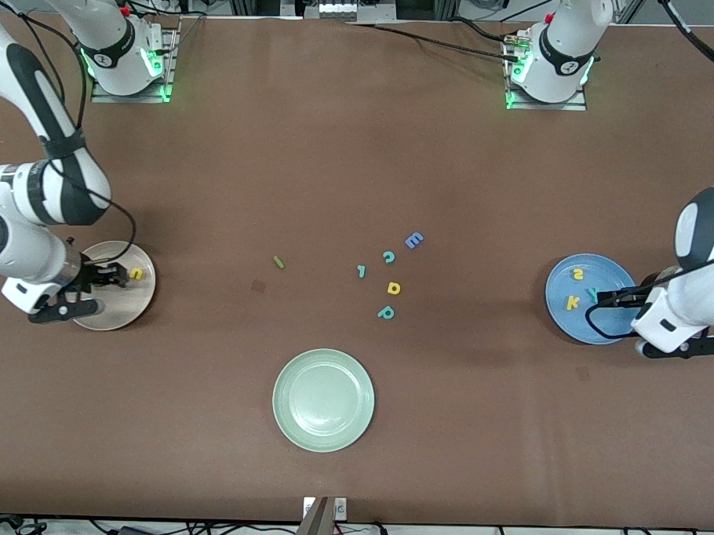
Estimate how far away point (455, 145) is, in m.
1.226
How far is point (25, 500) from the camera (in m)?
0.968
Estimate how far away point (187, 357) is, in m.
1.057
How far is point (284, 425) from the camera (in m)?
1.000
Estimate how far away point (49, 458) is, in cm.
99.4
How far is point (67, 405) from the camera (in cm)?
102.6
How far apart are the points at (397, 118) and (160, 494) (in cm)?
97.2
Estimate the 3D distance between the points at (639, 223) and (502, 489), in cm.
66.9
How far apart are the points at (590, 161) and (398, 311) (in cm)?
59.0
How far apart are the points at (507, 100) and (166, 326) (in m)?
0.967
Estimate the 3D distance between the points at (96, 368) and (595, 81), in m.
1.347
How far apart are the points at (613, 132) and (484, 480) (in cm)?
87.1
